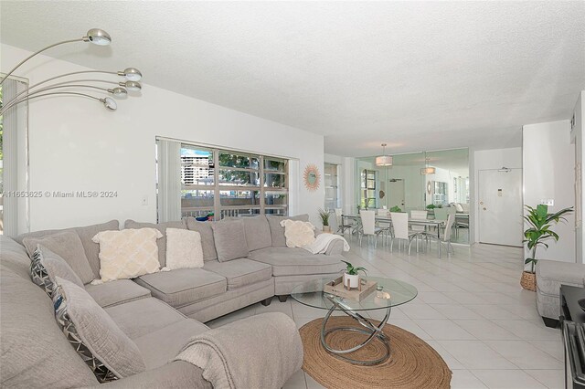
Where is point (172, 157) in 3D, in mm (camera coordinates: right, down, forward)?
(-1618, -498, 3627)

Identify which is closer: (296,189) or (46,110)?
(46,110)

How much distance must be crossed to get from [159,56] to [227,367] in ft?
9.07

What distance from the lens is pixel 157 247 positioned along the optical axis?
2787mm

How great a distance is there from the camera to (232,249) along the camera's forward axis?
3373 mm

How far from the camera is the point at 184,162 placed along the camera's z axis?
3828mm

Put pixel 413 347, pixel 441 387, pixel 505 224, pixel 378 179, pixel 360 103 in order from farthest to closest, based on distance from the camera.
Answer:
pixel 378 179 > pixel 505 224 > pixel 360 103 > pixel 413 347 > pixel 441 387

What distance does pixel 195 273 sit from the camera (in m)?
2.72

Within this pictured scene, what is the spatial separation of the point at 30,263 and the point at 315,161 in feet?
16.2

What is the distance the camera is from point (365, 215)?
6637mm

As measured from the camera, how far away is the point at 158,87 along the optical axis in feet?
11.2

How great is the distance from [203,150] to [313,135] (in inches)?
105

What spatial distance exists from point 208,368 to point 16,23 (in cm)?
294

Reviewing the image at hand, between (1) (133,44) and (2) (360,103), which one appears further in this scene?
(2) (360,103)

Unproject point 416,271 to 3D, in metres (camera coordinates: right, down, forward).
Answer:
(2.14, 1.33, 4.65)

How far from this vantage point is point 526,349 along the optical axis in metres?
2.30

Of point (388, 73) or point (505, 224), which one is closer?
point (388, 73)

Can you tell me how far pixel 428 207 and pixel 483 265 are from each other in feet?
9.66

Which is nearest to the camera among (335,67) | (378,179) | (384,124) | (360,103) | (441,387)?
(441,387)

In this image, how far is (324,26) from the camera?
6.84 ft

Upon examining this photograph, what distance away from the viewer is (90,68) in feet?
9.50

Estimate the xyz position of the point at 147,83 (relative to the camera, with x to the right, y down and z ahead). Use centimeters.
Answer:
(-176, -135, 328)

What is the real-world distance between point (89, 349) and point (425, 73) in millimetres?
3443
